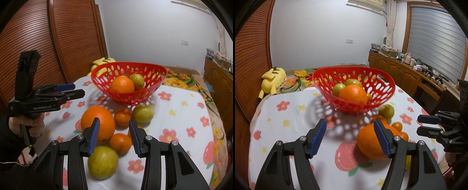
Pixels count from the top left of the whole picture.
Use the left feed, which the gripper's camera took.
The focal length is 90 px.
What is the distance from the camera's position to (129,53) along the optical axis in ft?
6.594

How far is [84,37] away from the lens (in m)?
0.895

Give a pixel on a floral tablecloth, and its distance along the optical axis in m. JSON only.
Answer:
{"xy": [181, 116], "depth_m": 0.208}

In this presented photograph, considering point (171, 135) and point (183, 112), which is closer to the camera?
point (171, 135)

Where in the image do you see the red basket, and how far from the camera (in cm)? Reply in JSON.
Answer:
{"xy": [147, 91], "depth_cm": 19.7}

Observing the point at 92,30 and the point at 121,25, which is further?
the point at 121,25

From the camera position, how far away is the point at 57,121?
0.268 m

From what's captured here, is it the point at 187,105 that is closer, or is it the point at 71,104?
the point at 187,105

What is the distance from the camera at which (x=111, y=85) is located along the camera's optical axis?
28.0cm

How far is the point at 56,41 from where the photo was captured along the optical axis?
0.605m

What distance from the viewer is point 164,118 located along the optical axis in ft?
0.731

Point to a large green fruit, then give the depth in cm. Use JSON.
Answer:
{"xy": [103, 162], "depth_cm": 11.6}

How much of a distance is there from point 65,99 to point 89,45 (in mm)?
1110

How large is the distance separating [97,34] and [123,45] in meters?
1.054

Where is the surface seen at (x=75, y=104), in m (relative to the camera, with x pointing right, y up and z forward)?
(-0.157, -0.030, 0.337)

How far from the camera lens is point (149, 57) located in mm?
1850

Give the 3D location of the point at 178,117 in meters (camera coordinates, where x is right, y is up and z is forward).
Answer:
(0.189, -0.062, 0.210)

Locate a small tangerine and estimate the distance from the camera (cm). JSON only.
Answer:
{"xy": [123, 116], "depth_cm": 21.1}

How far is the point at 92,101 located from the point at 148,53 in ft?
6.499

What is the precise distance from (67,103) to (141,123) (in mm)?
300

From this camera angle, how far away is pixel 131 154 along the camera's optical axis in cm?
16.4
